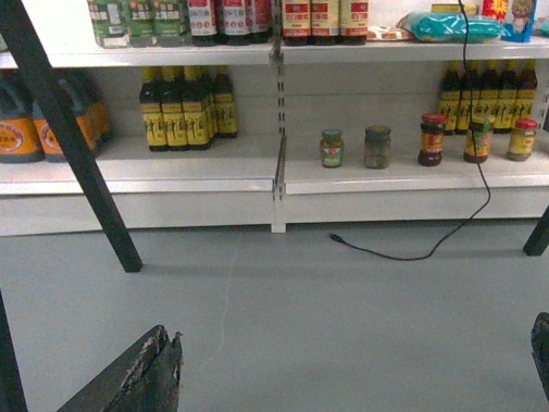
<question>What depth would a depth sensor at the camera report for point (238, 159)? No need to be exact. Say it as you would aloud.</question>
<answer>one thousand three hundred fifteen millimetres</answer>
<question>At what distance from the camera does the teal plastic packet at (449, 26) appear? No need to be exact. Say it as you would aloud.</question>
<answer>one thousand thirty-six millimetres</answer>
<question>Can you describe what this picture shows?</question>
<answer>It shows white store-style shelves holding bottles, jars and packets above a plain grey floor, with a black cable hanging down in front and dark gripper parts at the edges.</answer>
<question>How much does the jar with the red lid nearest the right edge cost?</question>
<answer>I can't tell its cost, because no price can be seen in the photo.</answer>
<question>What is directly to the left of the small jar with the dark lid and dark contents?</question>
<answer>A small jar with a green lid stands directly to its left on the shelf.</answer>
